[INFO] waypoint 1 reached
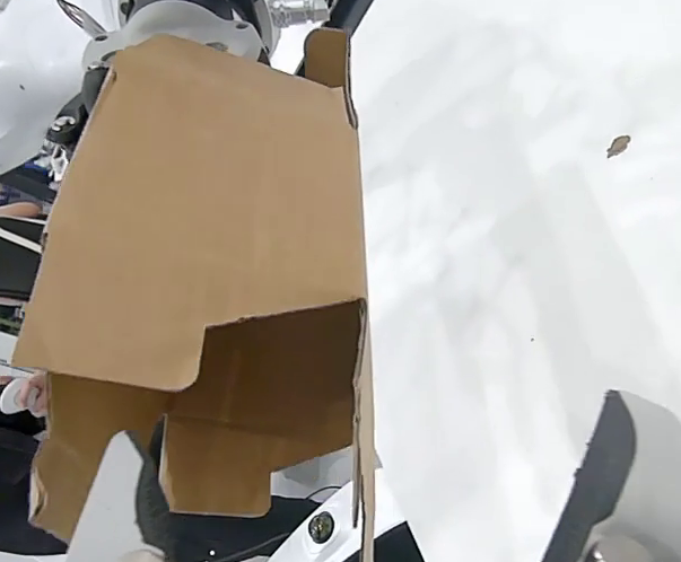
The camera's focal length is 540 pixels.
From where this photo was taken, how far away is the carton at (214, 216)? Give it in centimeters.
I'd estimate 15.3cm.

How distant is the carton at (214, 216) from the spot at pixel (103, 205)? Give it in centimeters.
Roughly 2.6cm.

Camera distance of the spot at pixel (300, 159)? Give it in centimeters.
About 18.1cm.

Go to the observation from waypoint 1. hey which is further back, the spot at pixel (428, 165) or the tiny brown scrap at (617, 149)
I'd go with the spot at pixel (428, 165).

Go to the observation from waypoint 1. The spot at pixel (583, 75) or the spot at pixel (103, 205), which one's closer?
Closer: the spot at pixel (103, 205)

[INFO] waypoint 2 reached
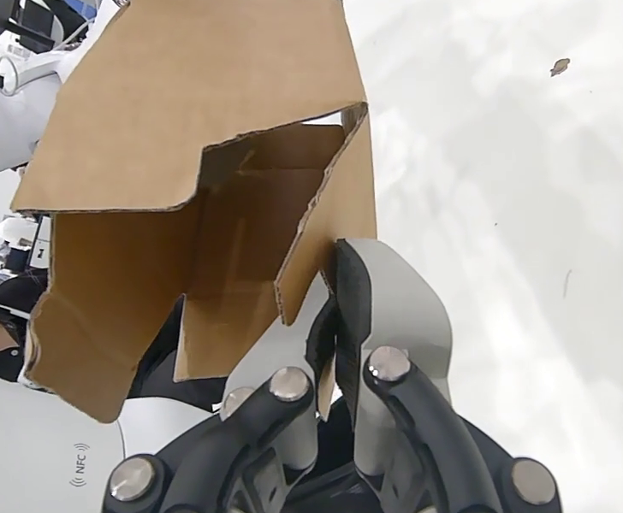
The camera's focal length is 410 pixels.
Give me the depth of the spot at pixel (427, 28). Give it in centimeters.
Looks like 40.9cm.

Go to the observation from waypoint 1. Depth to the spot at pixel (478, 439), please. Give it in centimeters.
Estimated at 31.4cm.

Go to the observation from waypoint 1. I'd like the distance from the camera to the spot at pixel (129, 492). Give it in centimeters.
Maybe 9.4cm.

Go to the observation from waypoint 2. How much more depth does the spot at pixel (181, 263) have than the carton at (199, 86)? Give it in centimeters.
My estimate is 4.4cm.

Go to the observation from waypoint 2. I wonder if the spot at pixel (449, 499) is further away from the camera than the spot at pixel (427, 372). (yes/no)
No.

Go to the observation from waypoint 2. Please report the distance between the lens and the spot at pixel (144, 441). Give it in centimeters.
The spot at pixel (144, 441) sits about 40.0cm away.

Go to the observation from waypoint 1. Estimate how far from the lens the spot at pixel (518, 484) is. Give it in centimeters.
It's 28.1cm away.

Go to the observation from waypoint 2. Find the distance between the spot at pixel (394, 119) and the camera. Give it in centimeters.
42.0cm, roughly.

